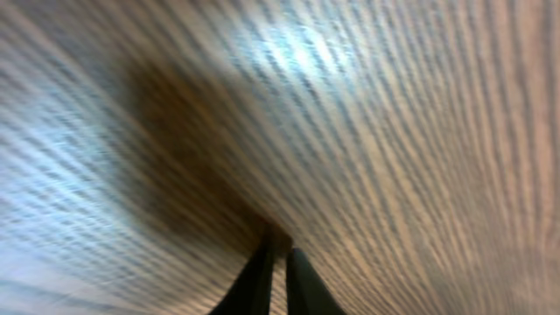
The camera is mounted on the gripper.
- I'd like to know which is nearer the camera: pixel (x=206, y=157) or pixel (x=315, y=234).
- pixel (x=206, y=157)
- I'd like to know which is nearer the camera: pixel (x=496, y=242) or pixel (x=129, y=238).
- pixel (x=129, y=238)
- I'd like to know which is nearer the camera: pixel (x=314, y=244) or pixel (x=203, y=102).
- pixel (x=203, y=102)
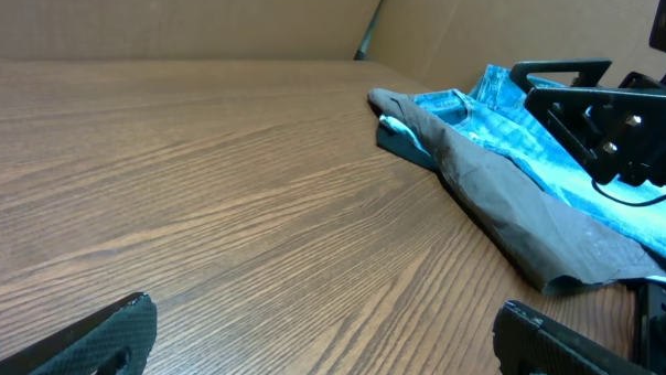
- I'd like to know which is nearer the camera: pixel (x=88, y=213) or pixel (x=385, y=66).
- pixel (x=88, y=213)
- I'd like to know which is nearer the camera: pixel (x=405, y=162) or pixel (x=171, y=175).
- pixel (x=171, y=175)
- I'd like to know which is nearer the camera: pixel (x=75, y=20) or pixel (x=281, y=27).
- pixel (x=75, y=20)
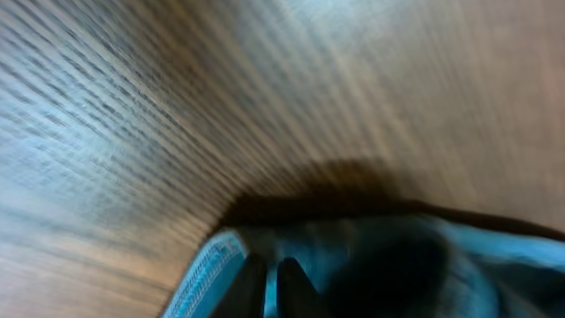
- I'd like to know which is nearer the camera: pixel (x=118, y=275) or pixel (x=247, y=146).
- pixel (x=247, y=146)
